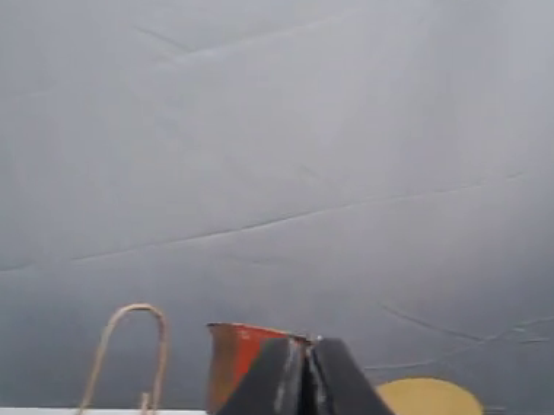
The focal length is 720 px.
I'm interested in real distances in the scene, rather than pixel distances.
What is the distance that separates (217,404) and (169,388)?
1.719 feet

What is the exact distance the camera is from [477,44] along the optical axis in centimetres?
87.6

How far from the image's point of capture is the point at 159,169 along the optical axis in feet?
3.396

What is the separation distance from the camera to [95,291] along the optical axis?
3.717 feet

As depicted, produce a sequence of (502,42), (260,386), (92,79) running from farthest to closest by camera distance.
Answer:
(92,79) → (502,42) → (260,386)

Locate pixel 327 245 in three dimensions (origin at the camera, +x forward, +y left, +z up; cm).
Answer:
(101.2, -7.1, -5.4)

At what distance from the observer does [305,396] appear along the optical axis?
0.325ft

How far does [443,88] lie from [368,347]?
15.36 inches

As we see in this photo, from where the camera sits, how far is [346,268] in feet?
3.337

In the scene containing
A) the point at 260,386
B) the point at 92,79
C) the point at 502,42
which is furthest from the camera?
the point at 92,79

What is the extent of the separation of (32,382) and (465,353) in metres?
0.723

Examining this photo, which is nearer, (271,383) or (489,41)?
(271,383)

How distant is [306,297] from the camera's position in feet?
3.432

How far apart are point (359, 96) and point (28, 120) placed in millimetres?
481

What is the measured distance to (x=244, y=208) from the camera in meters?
1.025

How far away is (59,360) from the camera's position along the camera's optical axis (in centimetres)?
119.7

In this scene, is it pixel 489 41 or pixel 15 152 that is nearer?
pixel 489 41

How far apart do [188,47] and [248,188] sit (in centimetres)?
20.7

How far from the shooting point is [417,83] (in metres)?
0.910

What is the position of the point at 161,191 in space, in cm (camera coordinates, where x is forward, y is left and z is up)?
(104.6, 16.8, 2.3)

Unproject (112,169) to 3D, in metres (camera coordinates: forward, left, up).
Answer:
(1.052, 0.238, 0.055)

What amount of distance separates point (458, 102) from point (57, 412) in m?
0.623

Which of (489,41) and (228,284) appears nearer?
(489,41)
